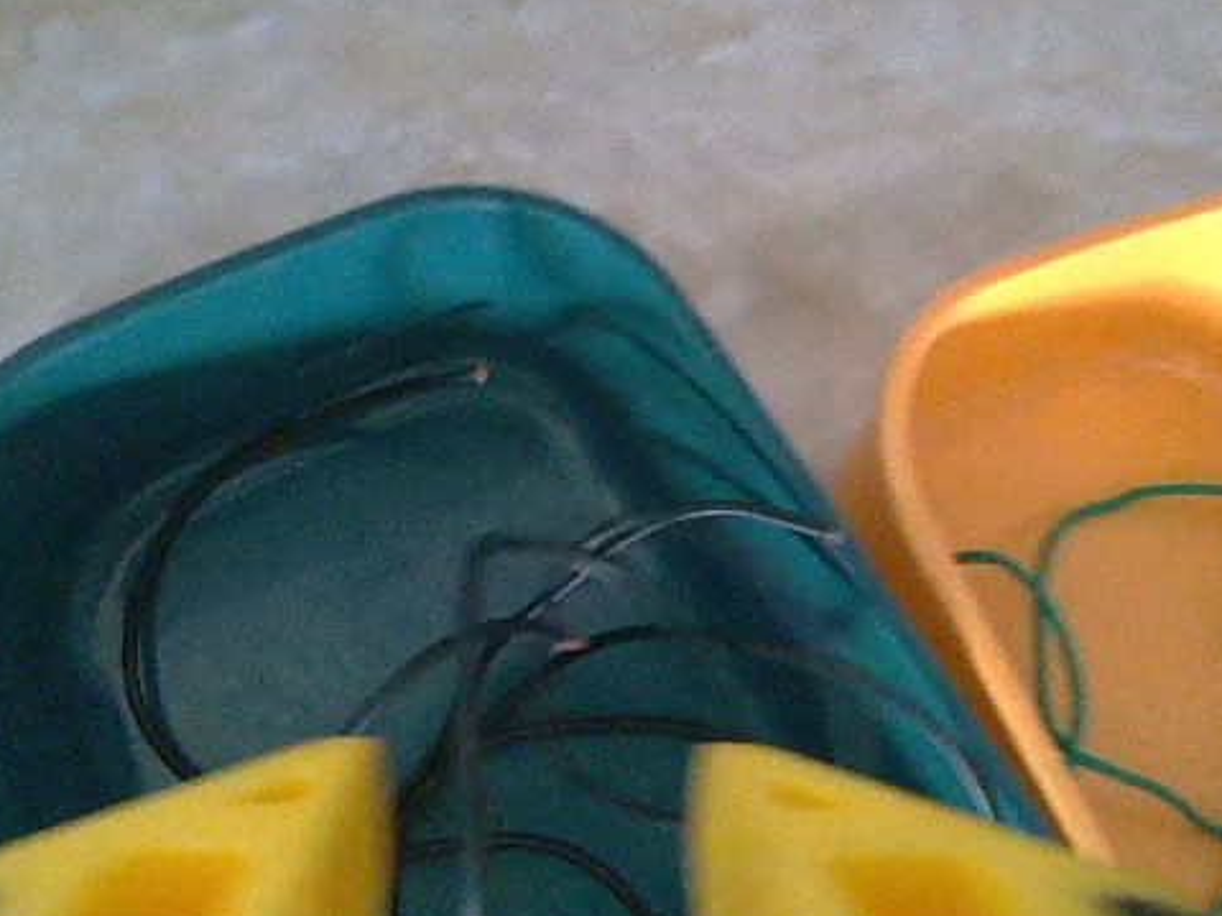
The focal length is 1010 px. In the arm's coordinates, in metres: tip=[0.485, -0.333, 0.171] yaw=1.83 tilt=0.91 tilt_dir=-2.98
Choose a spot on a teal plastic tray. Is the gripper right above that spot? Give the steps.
Teal plastic tray: pixel (312, 577)
Spot straight below the gripper: (450, 857)
Gap right in the picture ≈ -0.037 m
Gap up in the picture ≈ 0.063 m
Picture right, in the arm's axes = (cos(yaw), sin(yaw)) = (cos(1.83), sin(1.83)) = (-0.256, 0.967)
Picture up, in the arm's axes = (-sin(yaw), cos(yaw)) = (-0.967, -0.256)
Move = gap right * picture right + gap up * picture up = -0.037 * (-0.256, 0.967) + 0.063 * (-0.967, -0.256) = (-0.051, -0.052) m
New position = tip + move = (0.485, -0.333) + (-0.051, -0.052) = (0.434, -0.385) m
Distance to move = sqrt((-0.051)^2 + (-0.052)^2) = 0.073 m
Lined up (within 0.02 m)? 0.073 >= 0.02, so no
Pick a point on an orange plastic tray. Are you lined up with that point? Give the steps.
Orange plastic tray: pixel (1187, 343)
Spot straight below the gripper: (450, 857)
Gap right in the picture ≈ 0.204 m
Gap up in the picture ≈ 0.138 m
Picture right, in the arm's axes = (cos(yaw), sin(yaw)) = (cos(1.83), sin(1.83)) = (-0.256, 0.967)
Picture up, in the arm's axes = (-sin(yaw), cos(yaw)) = (-0.967, -0.256)
Move = gap right * picture right + gap up * picture up = 0.204 * (-0.256, 0.967) + 0.138 * (-0.967, -0.256) = (-0.186, 0.162) m
New position = tip + move = (0.485, -0.333) + (-0.186, 0.162) = (0.299, -0.171) m
Distance to move = sqrt((-0.186)^2 + 0.162^2) = 0.247 m
Lined up (within 0.02 m)? 0.247 >= 0.02, so no
